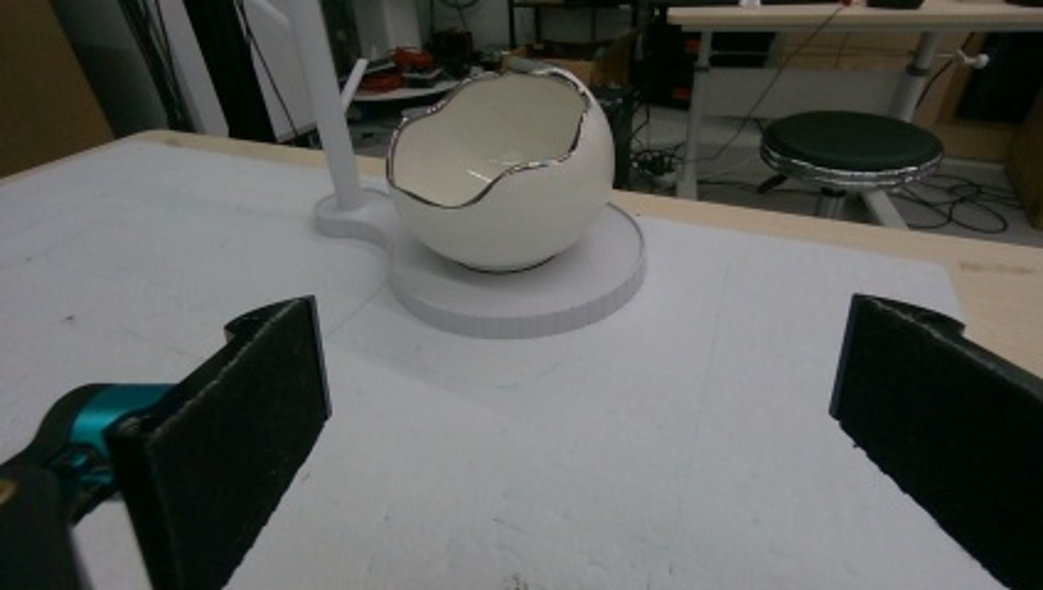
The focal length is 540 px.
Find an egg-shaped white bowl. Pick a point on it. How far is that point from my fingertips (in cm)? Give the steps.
Where the fingertips would meet: at (563, 325), depth ≈ 11.2 cm
Egg-shaped white bowl: at (505, 178), depth ≈ 25.7 cm
Ahead = object depth - fingertip depth = 25.7 - 11.2 = 14.5 cm
Right of the fingertips ≈ -1.6 cm
Down from the fingertips ≈ -6.2 cm
Straight-line distance = √(ahead² + right² + down²) = √(14.5² + (-1.6)² + (-6.2)²) = 15.9 cm
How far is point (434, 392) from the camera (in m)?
0.261
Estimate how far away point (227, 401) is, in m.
0.066
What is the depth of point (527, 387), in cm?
26.1
